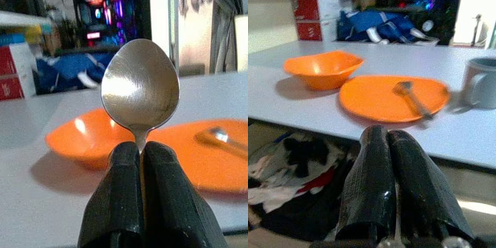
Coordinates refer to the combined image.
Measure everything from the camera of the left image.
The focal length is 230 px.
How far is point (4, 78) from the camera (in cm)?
85.7
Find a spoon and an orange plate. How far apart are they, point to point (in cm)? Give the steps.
Spoon: at (139, 89), depth ≈ 13.1 cm
Orange plate: at (234, 152), depth ≈ 38.5 cm
Gap in the image plane ≈ 18.5 cm
Depth gap = 38.5 - 13.1 = 25.4 cm
Total distance = sqrt(gap in the image plane^2 + depth gap^2) = sqrt(18.5^2 + 25.4^2) = 31.4 cm
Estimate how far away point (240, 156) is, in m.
0.370
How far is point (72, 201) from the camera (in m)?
0.321
